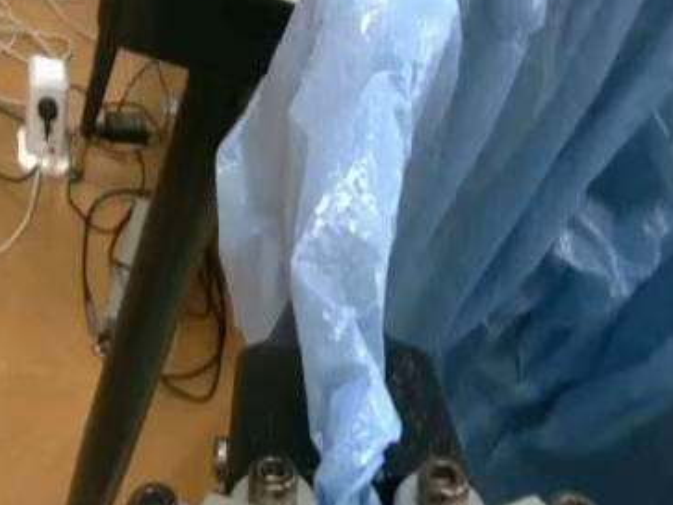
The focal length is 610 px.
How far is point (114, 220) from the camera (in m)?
1.233
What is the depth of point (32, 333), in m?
1.041
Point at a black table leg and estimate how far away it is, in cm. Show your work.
Location: (177, 233)
Edges: (124, 298), (179, 315)
Size in the image = √((179 − 124)² + (315 − 298)²) = 58 px
True size ≈ 4.2 cm
Distance = focal length × true size ÷ size in the image = 610 × 4.2 ÷ 58 = 44.2 cm
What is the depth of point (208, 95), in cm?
37.0
